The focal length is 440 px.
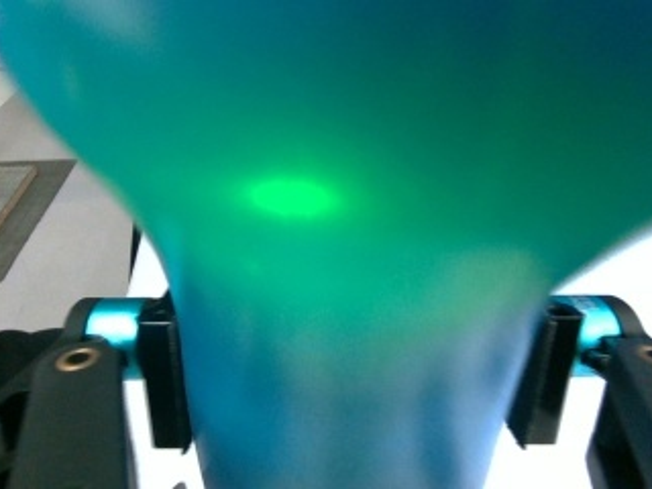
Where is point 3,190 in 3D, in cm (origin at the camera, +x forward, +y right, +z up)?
(136.4, -105.9, 17.7)

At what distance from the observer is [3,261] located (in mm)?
1134

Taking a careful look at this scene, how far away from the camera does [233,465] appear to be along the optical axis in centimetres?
7.2

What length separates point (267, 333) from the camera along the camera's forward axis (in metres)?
0.060

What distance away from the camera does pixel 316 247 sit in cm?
5.8

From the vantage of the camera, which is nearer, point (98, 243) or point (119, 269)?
point (119, 269)

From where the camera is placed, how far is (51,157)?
153.7 centimetres

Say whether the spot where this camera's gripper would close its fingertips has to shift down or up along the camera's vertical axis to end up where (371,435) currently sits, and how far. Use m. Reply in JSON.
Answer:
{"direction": "down", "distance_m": 0.022}

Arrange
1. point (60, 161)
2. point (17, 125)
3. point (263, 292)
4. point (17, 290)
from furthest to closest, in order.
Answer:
point (17, 125), point (60, 161), point (17, 290), point (263, 292)

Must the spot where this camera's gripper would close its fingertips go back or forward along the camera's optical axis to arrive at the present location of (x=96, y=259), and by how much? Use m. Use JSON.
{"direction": "forward", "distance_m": 1.036}

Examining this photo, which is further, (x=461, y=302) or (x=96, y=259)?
(x=96, y=259)

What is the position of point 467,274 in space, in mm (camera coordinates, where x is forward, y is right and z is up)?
(61, 19, -4)

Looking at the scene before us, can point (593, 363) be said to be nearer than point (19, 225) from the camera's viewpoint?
Yes

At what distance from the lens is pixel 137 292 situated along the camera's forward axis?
257 mm

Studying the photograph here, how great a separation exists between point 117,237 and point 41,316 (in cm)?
30.4

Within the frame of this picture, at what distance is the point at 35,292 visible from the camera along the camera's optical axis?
105.7cm

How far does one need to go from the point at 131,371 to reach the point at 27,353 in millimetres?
309

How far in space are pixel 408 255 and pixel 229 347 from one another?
0.028 metres

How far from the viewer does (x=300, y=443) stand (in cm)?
6.6

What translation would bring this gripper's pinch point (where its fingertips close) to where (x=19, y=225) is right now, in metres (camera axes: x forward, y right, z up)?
(1.140, -0.920, 0.064)

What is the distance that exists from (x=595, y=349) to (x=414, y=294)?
38 millimetres

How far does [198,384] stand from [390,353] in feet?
0.102

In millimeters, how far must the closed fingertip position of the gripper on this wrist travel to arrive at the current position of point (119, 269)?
1150

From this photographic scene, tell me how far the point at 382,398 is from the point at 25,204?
5.234ft

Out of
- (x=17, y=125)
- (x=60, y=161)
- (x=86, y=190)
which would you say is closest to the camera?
(x=86, y=190)

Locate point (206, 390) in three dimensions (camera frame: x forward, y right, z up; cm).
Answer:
(6.9, -1.9, -2.3)

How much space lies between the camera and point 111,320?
0.246ft
